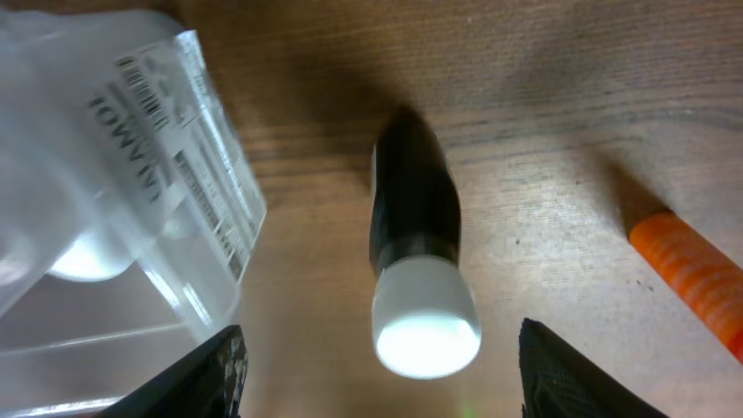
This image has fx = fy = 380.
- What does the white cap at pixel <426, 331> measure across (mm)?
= 28
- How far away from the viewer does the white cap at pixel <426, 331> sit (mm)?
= 98
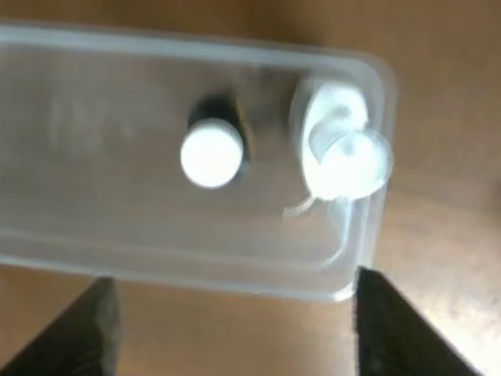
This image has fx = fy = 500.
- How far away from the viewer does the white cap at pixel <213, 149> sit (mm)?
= 243
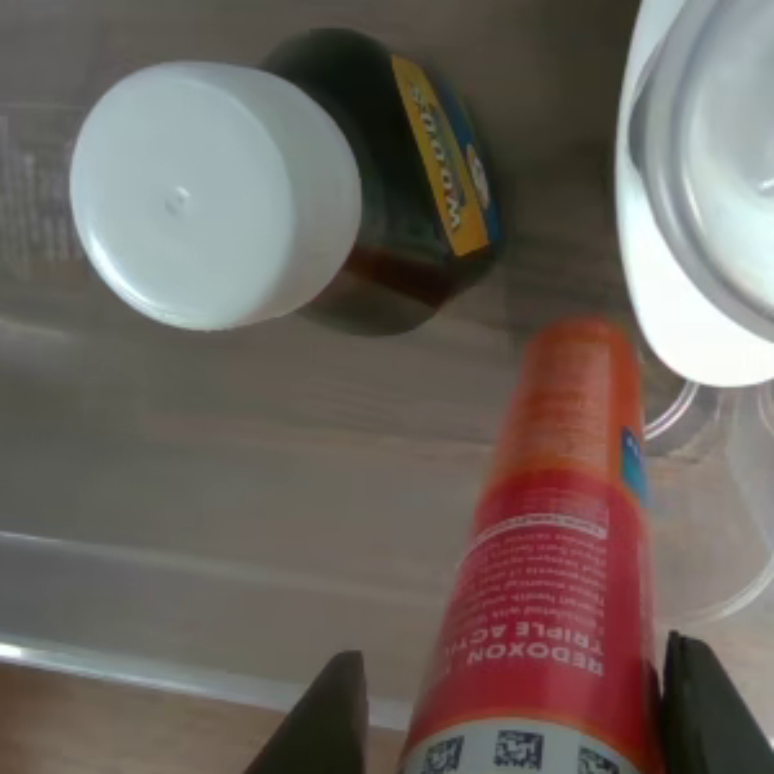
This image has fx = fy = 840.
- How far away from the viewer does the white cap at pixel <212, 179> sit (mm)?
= 92
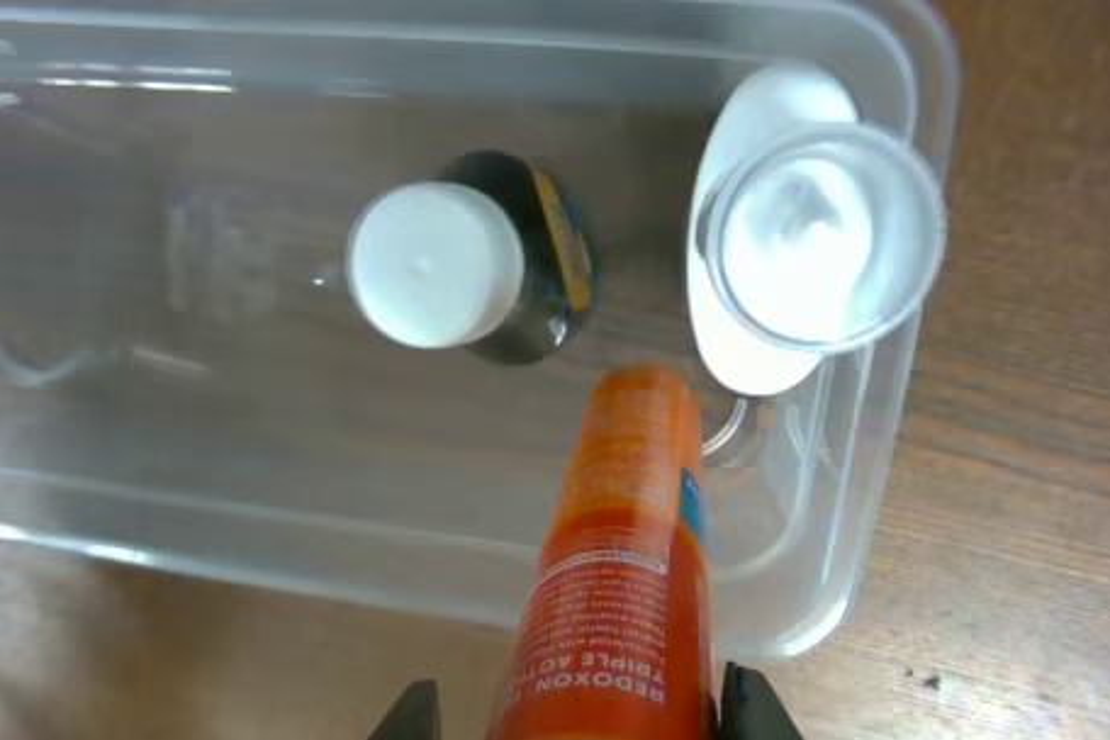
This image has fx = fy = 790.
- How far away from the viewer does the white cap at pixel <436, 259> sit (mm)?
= 143
